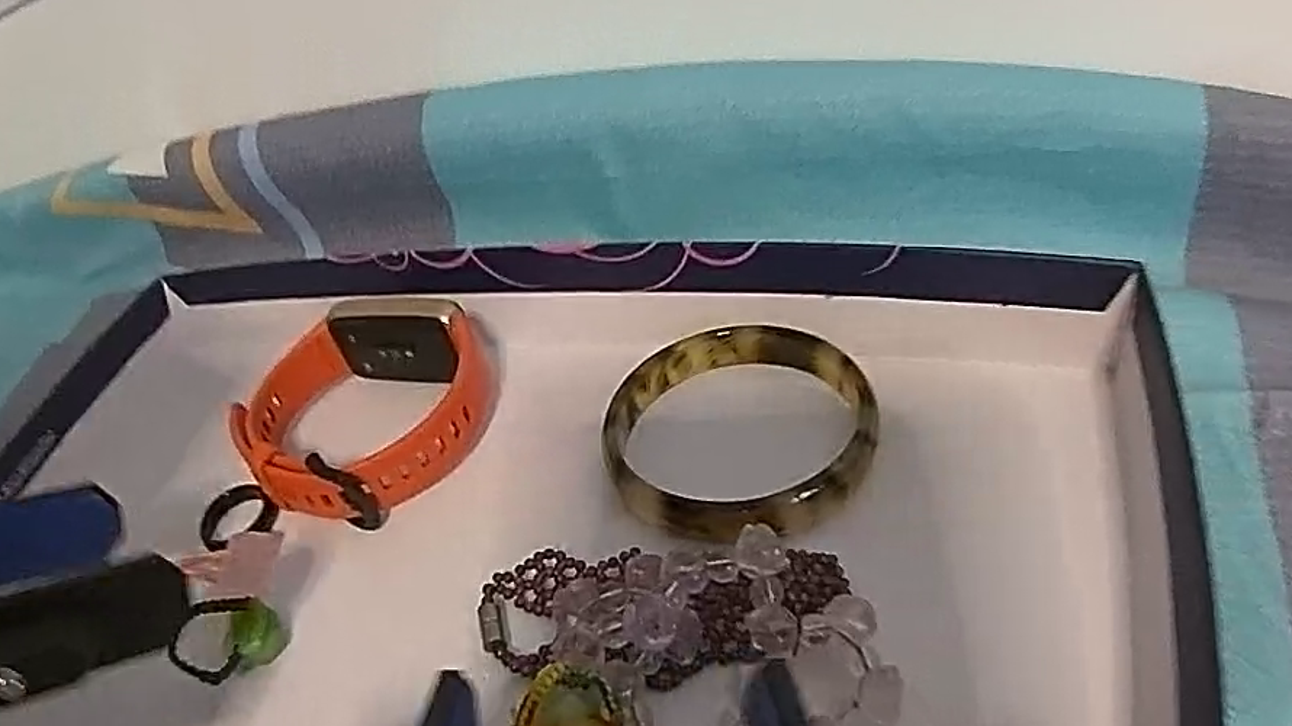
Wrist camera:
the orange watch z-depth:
0.233 meters
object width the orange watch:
0.067 meters
